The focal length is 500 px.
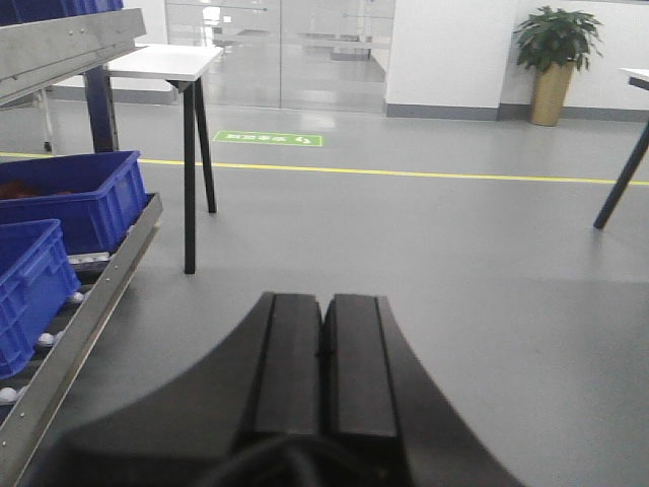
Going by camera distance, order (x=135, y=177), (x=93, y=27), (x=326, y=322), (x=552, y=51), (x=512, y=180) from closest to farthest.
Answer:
(x=326, y=322) → (x=93, y=27) → (x=135, y=177) → (x=512, y=180) → (x=552, y=51)

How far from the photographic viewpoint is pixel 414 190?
278.8 cm

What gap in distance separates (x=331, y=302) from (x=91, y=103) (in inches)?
63.92

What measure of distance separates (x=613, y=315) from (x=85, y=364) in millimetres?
1718

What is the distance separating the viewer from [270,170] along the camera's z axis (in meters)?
2.951

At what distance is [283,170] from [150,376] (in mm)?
1765

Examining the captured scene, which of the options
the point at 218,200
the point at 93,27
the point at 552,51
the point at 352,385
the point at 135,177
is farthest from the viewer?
the point at 552,51

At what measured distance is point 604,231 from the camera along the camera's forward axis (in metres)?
2.406

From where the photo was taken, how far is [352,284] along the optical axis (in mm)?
1852

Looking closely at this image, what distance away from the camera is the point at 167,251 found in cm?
201.7

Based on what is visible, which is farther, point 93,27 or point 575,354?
point 575,354

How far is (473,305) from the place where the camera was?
5.792 ft

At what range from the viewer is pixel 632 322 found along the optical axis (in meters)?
1.730

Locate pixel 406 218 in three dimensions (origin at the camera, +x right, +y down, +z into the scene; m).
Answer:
(0.445, -0.010, 2.425)

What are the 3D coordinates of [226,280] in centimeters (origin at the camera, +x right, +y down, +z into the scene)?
(-32.1, 21.9, 183.4)

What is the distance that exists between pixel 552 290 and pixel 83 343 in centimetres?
160.7

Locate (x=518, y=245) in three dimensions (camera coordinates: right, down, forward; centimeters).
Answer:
(90.3, 10.8, 222.7)

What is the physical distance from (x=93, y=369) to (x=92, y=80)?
84.3 cm

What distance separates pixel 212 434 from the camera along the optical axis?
2.76 inches

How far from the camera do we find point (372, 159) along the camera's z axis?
327.1 cm

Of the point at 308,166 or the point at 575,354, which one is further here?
the point at 308,166

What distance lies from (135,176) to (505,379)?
4.047 feet

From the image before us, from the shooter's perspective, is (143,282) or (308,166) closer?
(143,282)
